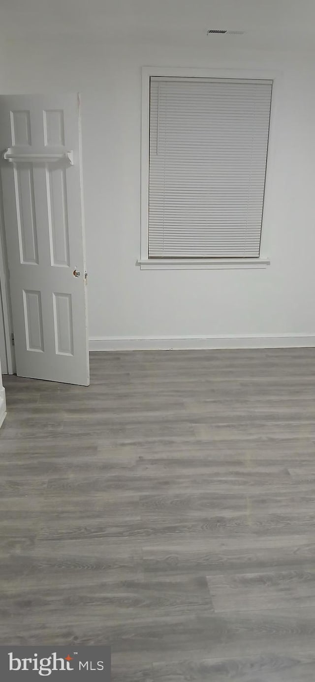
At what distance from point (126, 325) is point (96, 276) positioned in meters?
0.54

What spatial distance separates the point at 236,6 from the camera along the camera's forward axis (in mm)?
3285

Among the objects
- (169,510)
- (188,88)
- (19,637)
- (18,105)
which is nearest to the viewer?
(19,637)

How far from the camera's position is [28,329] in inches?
164

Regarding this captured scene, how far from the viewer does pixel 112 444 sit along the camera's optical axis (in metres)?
3.28

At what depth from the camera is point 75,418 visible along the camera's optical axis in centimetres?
359

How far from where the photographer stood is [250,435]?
3.42 metres

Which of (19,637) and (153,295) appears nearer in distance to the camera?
(19,637)

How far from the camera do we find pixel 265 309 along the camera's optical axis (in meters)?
4.97

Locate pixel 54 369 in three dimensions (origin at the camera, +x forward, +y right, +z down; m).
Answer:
(4.16, -0.83, 0.22)

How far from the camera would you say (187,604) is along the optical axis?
209 centimetres

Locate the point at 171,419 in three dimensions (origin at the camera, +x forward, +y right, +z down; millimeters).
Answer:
(3605, 98, 547)

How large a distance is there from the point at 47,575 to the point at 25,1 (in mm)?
3380

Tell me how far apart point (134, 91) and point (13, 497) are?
331 centimetres

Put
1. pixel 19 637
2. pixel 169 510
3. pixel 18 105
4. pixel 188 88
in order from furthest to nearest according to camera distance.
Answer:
pixel 188 88, pixel 18 105, pixel 169 510, pixel 19 637

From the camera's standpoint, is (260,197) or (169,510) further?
(260,197)

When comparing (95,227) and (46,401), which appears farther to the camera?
(95,227)

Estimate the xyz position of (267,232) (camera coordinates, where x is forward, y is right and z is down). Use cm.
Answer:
(475, 101, -100)

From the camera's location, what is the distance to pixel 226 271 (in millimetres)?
4797

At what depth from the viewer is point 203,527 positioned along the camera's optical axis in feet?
8.35

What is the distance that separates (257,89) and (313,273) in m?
1.70

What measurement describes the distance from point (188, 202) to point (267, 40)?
137cm

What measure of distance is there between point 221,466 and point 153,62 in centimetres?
323
